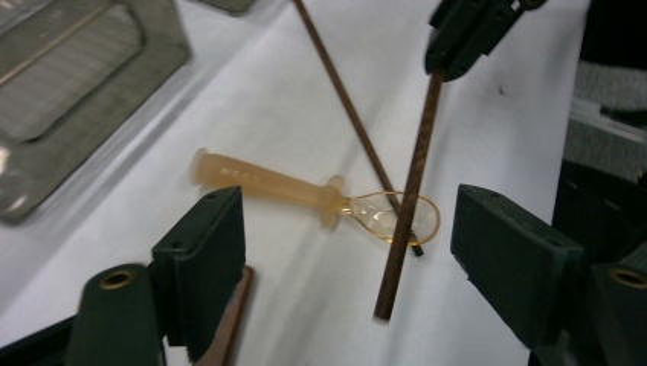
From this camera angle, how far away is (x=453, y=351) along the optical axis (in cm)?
15.0

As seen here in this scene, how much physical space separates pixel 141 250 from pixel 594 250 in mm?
292

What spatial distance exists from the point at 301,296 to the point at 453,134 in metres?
0.135

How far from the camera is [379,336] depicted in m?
0.152

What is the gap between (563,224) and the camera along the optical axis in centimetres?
25.0

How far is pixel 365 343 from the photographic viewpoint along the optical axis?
15.0 cm

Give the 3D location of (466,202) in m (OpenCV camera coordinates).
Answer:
(0.040, 0.005, 0.092)

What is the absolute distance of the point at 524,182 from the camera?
0.193 m

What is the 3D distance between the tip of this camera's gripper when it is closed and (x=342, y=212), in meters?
0.066

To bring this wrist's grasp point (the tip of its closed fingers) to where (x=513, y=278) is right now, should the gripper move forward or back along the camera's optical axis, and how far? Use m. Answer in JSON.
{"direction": "back", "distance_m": 0.039}

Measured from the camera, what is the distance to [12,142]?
146mm

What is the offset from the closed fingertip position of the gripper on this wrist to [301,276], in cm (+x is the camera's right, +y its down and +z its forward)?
(-2.0, 3.8, 4.9)

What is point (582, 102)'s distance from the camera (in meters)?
1.071

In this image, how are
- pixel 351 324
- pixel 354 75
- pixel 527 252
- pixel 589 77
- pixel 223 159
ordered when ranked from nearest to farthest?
pixel 527 252 < pixel 351 324 < pixel 223 159 < pixel 354 75 < pixel 589 77

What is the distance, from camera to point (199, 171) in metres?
0.172

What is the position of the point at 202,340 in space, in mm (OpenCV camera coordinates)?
(-25, 33, 69)

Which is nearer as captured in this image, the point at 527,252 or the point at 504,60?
the point at 527,252

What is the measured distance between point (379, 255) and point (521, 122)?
133 mm

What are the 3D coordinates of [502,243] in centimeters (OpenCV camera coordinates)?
(4.2, 1.4, 7.7)

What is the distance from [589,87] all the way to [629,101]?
0.122 metres

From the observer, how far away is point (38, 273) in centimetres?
15.8

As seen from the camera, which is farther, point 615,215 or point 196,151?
point 615,215

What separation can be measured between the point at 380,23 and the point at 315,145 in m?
0.125

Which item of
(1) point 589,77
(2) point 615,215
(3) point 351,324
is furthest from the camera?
(1) point 589,77

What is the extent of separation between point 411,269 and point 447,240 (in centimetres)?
2.6

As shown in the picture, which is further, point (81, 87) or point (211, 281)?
point (81, 87)

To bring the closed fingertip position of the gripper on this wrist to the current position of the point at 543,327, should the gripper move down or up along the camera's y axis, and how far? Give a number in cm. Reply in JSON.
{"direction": "down", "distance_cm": 2.2}
